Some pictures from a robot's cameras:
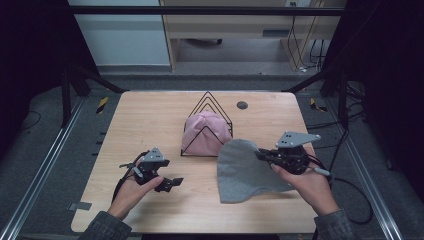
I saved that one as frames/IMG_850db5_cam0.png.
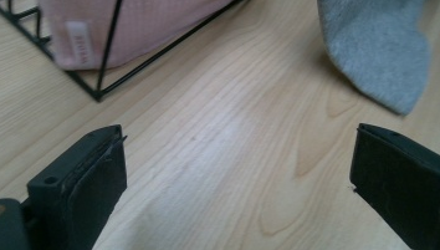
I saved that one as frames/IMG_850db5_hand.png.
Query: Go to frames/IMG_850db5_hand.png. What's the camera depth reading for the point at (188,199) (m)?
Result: Approx. 0.152 m
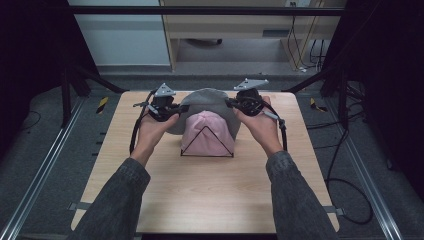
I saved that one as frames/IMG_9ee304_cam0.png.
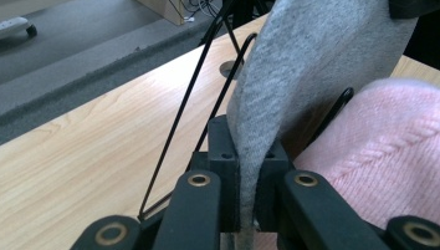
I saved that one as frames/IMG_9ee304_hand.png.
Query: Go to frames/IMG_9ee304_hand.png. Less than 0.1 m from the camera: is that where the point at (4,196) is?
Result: No
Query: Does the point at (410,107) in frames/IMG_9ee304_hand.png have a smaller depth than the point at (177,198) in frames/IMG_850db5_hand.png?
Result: Yes
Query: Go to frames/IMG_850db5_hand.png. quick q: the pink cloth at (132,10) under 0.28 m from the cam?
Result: Yes
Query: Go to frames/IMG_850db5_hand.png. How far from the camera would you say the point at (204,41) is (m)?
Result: Approx. 0.216 m
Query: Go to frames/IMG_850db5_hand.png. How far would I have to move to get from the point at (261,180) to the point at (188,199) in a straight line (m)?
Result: Approx. 0.046 m
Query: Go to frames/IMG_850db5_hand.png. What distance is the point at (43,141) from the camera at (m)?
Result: Approx. 0.153 m
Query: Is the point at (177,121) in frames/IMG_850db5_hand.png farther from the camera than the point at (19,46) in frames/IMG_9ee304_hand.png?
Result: No
